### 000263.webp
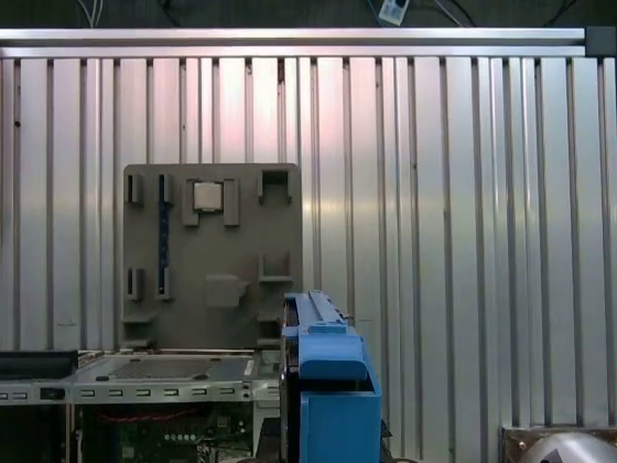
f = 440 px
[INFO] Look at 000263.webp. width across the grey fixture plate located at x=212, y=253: 21 centimeters
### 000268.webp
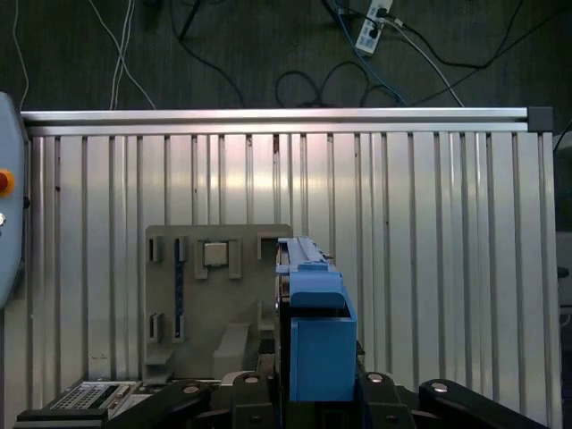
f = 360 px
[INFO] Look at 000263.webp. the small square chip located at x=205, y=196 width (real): 3 centimeters
